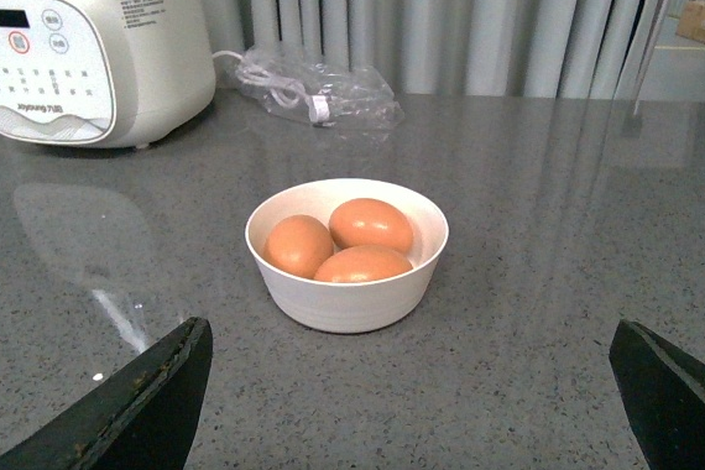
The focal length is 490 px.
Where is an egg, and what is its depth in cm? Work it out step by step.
Location: (370, 224)
Edge pixels: (329, 219), (414, 229)
Span in pixels = sqrt((414 - 329)^2 + (229 - 219)^2) = 86 px
True span: about 5.5 cm
Depth = focal length * true span / span in pixels = 490 * 5.5 / 86 = 31.3 cm
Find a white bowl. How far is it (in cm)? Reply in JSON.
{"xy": [344, 299], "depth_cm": 25.0}
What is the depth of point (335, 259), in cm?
27.2
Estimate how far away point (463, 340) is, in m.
0.274
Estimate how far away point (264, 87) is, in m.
0.640
